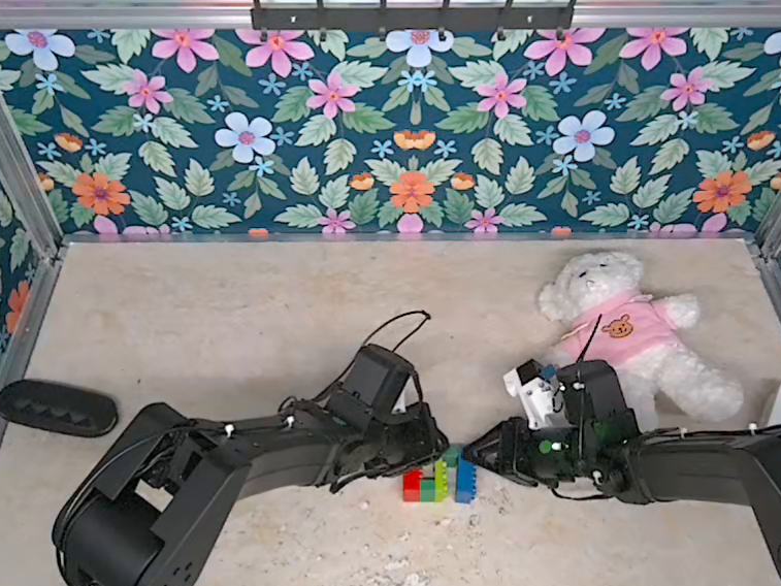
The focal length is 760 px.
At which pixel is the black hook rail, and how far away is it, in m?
(264, 18), 0.929 m
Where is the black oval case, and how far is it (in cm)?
(66, 409), 98.5 cm
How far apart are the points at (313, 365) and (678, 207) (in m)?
0.64
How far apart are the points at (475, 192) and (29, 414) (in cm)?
72.2
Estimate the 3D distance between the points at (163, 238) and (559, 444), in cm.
74.3
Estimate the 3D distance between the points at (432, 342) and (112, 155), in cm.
55.5
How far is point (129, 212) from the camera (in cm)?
122.4
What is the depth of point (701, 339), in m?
1.09
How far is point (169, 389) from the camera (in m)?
1.03
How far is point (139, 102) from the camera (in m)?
1.07
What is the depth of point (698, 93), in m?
1.06
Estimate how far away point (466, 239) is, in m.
1.24
